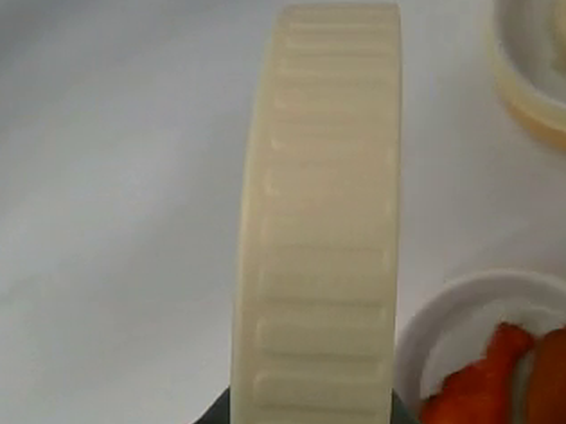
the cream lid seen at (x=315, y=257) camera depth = 87 millimeters
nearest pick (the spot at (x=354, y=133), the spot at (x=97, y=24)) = The spot at (x=354, y=133)
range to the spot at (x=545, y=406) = 301 millimeters
